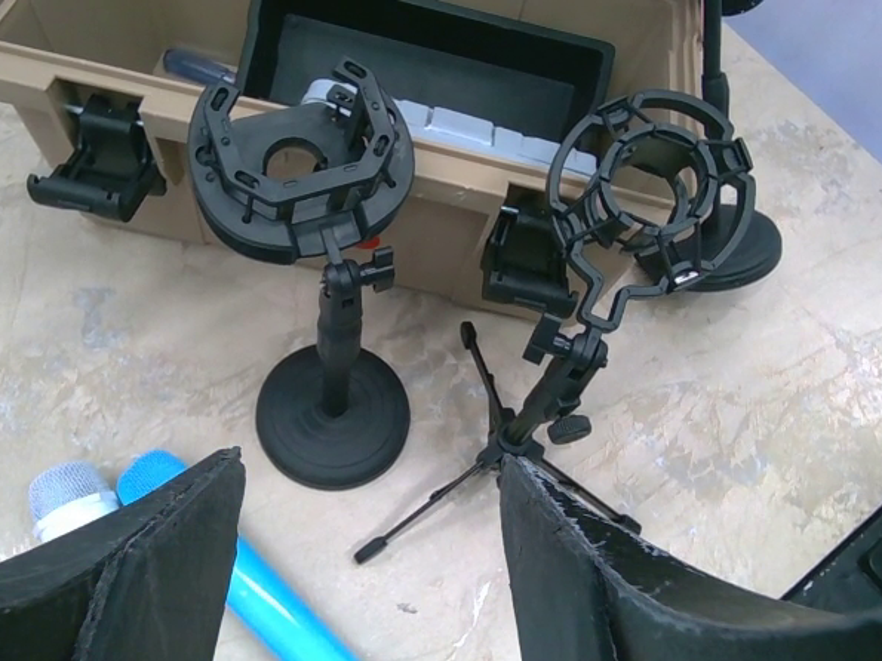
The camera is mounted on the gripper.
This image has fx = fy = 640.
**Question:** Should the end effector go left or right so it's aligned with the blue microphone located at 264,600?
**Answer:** left

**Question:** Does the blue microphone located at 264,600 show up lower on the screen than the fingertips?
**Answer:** yep

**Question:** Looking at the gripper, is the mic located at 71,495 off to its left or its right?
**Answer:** left

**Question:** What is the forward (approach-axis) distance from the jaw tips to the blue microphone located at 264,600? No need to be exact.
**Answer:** approx. 0.06 m

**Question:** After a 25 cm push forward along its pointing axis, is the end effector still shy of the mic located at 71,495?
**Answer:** nope

